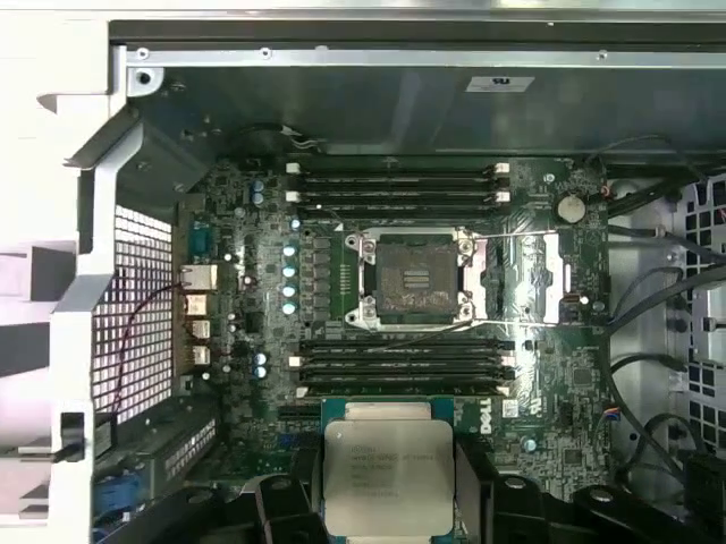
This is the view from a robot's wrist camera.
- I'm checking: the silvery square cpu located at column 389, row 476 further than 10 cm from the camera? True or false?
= true
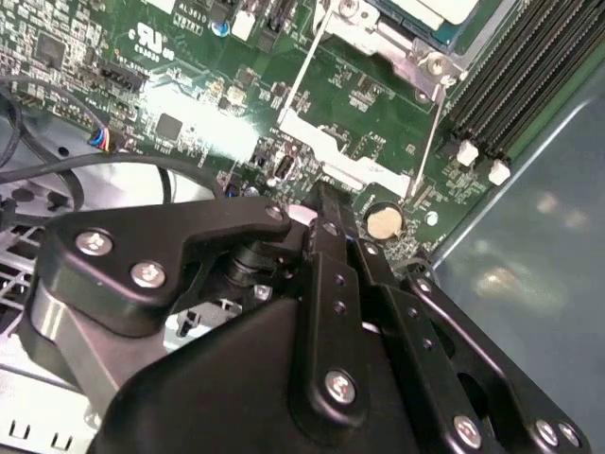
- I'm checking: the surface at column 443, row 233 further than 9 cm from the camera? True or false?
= true
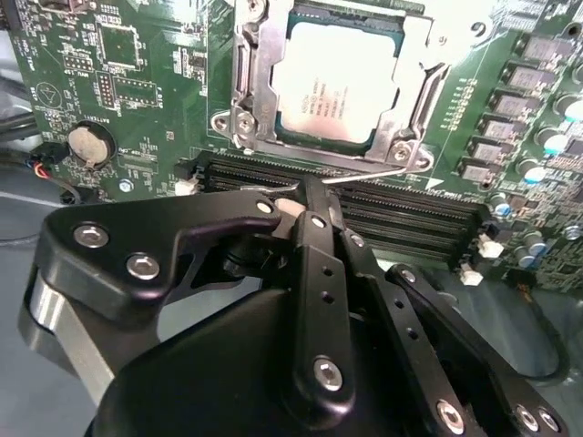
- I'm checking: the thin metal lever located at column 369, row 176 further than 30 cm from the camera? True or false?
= false
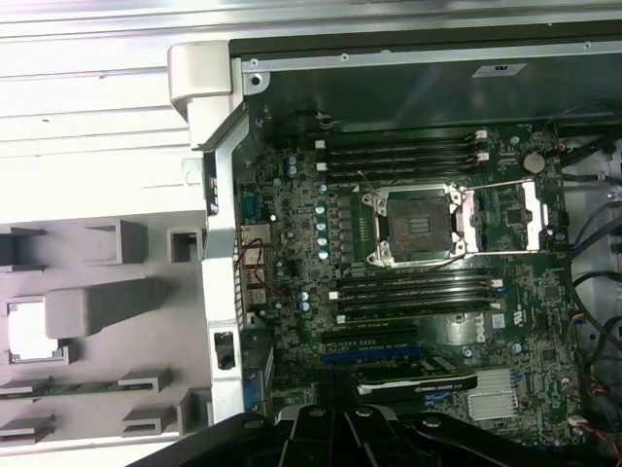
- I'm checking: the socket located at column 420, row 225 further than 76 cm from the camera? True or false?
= false
